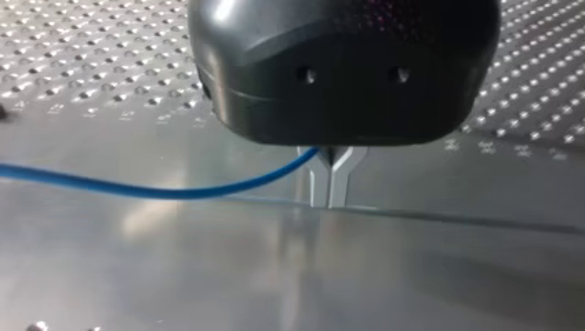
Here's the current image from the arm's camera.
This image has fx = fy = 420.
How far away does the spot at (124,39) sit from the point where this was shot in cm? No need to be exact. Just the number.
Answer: 29
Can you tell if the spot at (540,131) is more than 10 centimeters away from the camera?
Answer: Yes
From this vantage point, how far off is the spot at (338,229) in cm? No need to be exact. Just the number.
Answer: 19
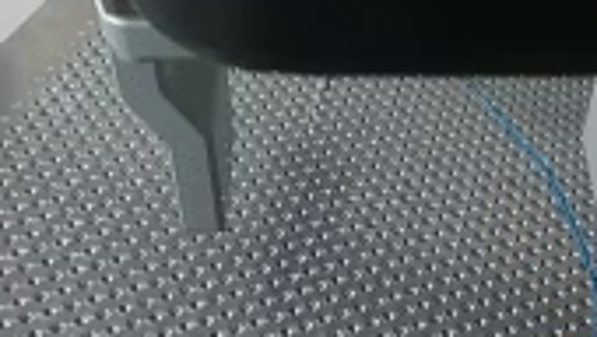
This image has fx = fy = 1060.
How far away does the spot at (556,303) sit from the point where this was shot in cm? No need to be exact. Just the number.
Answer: 74
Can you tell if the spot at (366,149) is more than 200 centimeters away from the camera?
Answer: No
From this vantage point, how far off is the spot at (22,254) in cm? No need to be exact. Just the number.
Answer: 69
